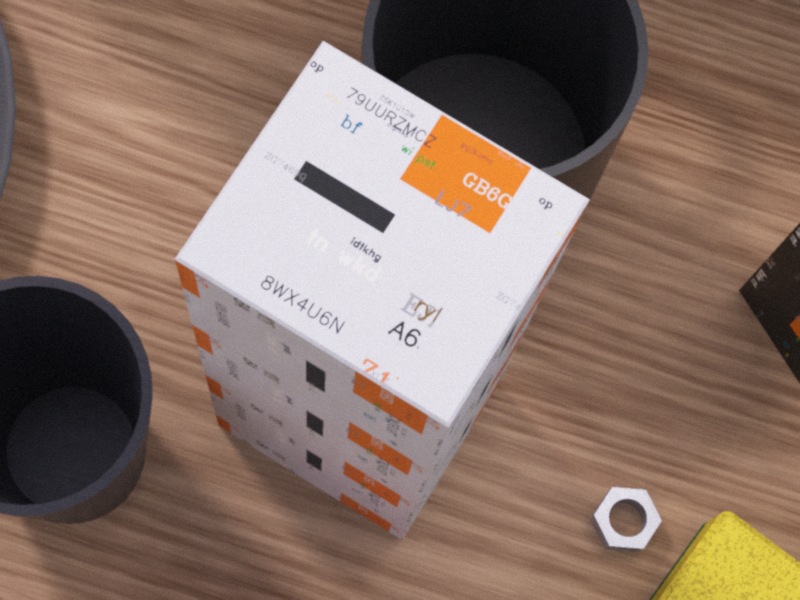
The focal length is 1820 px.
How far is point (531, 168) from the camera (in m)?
0.416
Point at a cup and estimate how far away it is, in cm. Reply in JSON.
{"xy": [69, 402], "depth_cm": 60.2}
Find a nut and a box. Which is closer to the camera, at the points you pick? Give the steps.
Nut: at (644, 511), depth ≈ 59.8 cm
Box: at (368, 285), depth ≈ 40.8 cm
Depths: 40.8 < 59.8
Answer: box
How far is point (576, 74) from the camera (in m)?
0.612
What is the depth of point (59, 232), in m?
0.621
